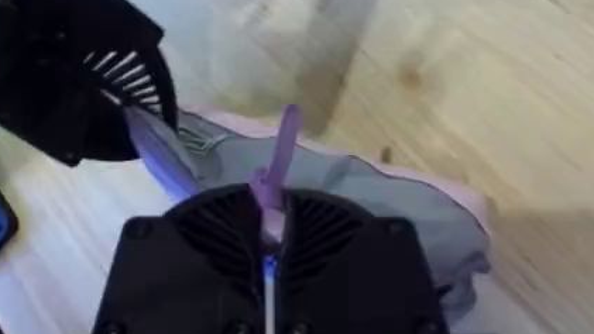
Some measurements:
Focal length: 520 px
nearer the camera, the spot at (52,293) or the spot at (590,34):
the spot at (590,34)
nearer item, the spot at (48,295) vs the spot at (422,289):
the spot at (422,289)
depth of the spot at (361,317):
4.7 in
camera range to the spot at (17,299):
16.1 in
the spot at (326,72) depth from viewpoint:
13.3 in
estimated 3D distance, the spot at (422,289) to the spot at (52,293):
14.1 in
